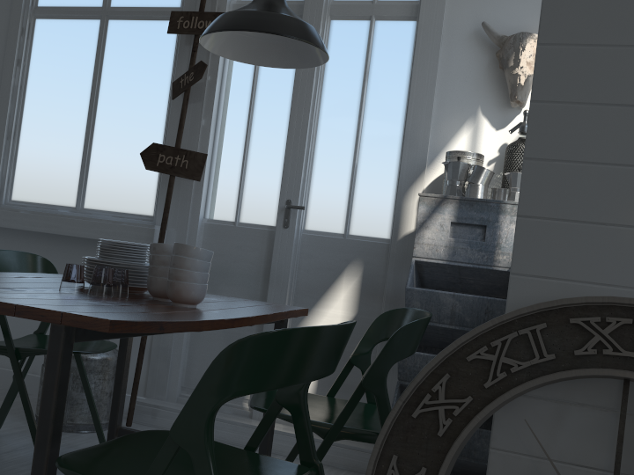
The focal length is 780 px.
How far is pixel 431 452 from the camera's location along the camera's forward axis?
192 cm

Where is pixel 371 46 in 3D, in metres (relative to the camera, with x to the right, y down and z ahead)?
(0.32, -1.15, 4.69)

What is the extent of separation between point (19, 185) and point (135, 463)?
157 inches

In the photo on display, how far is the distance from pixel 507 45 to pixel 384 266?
55.1 inches

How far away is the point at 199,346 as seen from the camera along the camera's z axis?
490 cm

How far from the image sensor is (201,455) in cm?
161

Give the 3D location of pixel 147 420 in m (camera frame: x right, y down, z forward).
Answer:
(-1.03, 1.11, 4.74)

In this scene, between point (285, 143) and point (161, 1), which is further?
point (161, 1)

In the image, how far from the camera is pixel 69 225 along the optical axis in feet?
16.5

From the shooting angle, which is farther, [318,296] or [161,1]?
[161,1]

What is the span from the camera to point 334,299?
183 inches

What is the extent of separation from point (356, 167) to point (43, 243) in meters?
2.24

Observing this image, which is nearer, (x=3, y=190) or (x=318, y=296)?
(x=318, y=296)

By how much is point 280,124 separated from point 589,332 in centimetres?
324

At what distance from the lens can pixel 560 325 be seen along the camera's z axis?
189 cm

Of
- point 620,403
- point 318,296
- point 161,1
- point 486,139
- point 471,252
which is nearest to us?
point 620,403

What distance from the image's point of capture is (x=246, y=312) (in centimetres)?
275

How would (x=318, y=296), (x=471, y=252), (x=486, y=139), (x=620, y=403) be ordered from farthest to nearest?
(x=318, y=296)
(x=486, y=139)
(x=471, y=252)
(x=620, y=403)

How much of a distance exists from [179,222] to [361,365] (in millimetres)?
2075

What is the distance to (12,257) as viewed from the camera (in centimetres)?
394

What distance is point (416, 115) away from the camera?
450cm

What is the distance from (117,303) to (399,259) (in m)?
2.27

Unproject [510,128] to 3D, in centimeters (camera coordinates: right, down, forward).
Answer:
(107, -60, 434)
